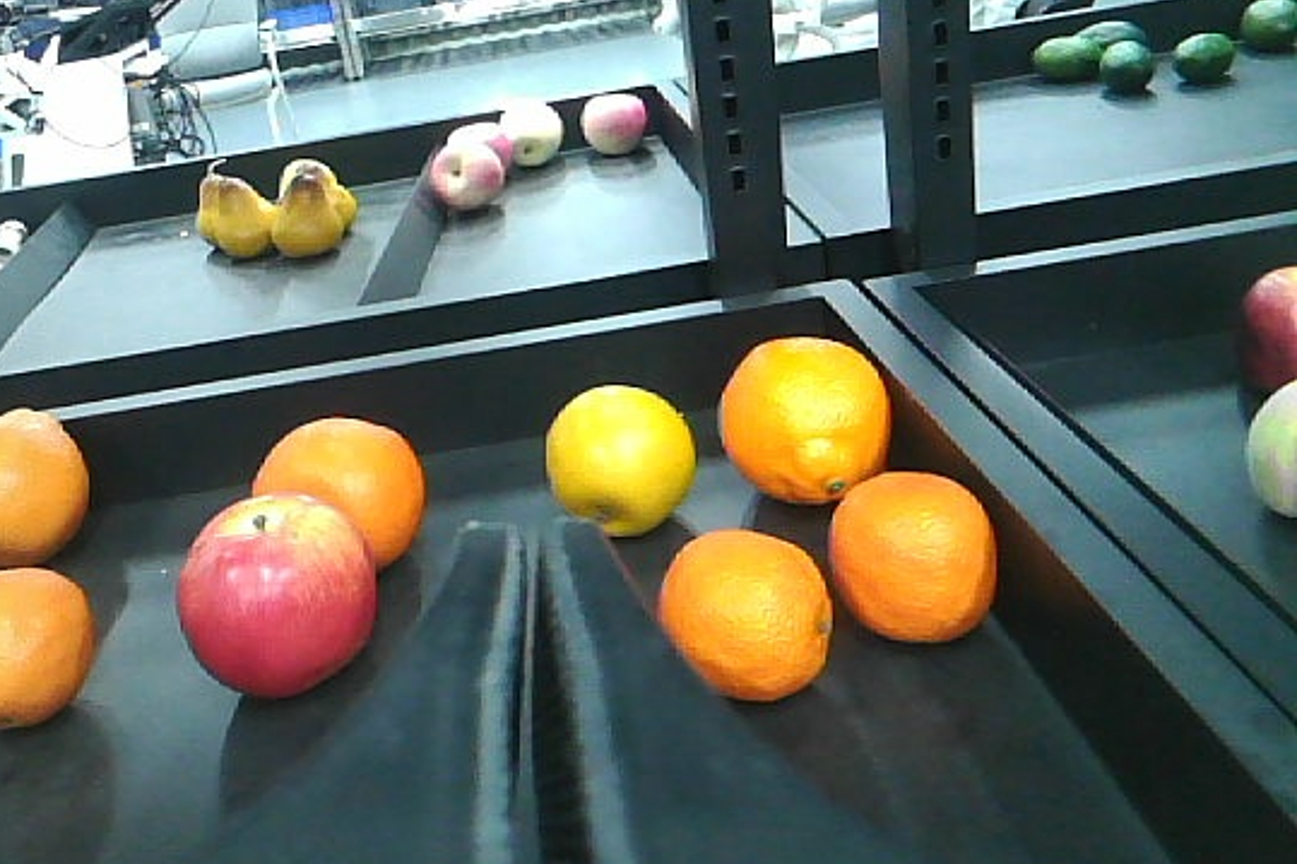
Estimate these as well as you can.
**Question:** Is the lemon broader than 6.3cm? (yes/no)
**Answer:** Yes.

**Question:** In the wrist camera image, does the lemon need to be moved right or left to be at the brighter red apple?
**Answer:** Left.

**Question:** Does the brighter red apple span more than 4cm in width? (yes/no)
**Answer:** Yes.

